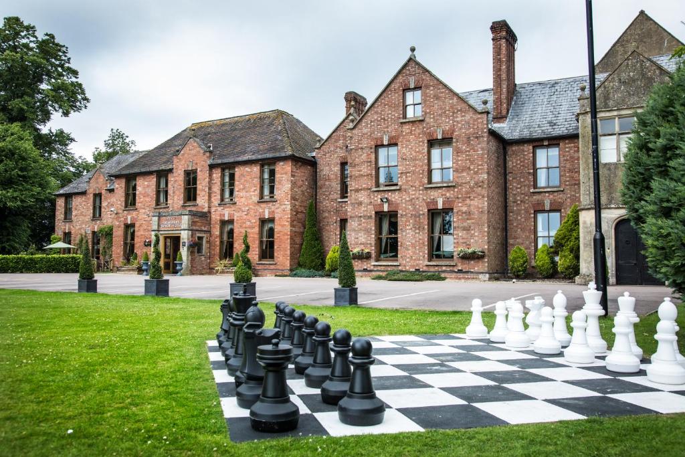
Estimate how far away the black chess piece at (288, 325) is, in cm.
494.1
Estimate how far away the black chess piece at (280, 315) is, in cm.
531.6
